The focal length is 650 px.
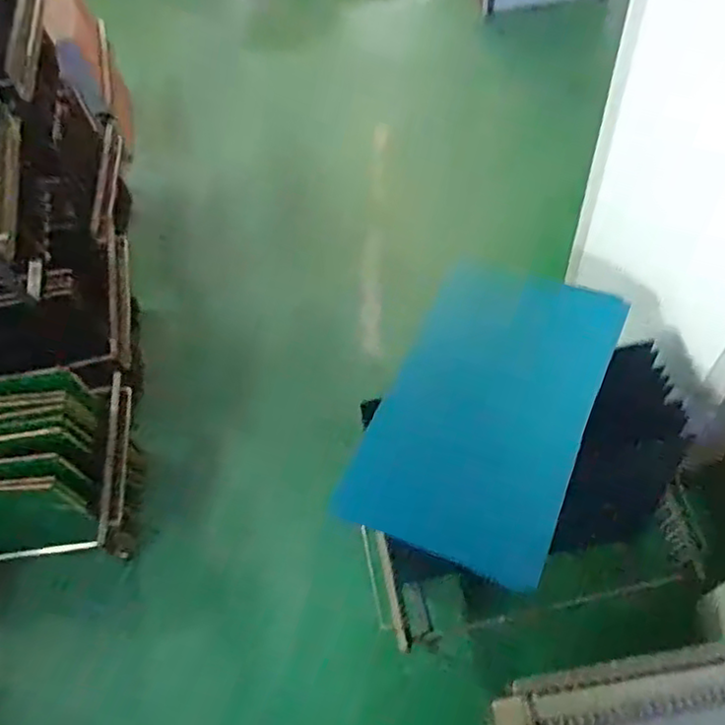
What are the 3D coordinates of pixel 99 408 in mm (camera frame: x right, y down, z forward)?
(-575, 110, 1493)

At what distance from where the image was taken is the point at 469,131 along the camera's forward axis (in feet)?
8.23

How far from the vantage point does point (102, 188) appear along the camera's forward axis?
1.94m

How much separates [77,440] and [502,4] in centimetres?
219.0

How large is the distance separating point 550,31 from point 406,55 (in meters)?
0.56

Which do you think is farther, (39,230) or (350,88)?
(350,88)

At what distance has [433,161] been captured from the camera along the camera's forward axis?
2.53 m

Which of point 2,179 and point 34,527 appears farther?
point 34,527

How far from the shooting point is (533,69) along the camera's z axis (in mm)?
2423

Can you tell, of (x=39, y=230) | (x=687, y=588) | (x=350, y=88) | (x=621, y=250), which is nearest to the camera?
(x=687, y=588)

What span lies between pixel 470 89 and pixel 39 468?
1954mm

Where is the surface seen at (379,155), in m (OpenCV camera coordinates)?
(0.077, -0.750, 2.490)

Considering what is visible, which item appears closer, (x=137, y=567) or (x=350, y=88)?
(x=137, y=567)

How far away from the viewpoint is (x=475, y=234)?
2598 millimetres

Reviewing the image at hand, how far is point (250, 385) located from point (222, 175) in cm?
114.4

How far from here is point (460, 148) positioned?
2.52m

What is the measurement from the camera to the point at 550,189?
2.51 metres

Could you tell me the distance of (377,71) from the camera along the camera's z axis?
2.71 metres

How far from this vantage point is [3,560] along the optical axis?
1.56m

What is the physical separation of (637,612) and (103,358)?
51.98 inches

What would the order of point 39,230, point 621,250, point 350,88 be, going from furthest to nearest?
point 350,88, point 39,230, point 621,250

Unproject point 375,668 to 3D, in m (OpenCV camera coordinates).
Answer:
(0.033, 0.659, 1.349)

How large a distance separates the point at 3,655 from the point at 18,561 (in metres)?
0.21
